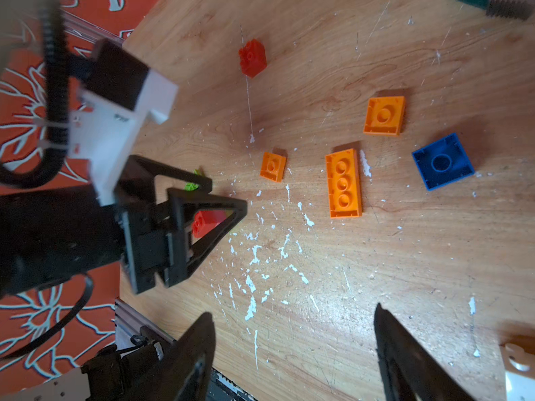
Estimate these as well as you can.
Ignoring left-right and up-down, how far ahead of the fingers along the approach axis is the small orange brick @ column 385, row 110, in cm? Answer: Approximately 15.8 centimeters.
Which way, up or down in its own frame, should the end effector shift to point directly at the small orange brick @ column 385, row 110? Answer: The gripper should go up.
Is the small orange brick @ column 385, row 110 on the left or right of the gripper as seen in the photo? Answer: Pretty sure it's right.
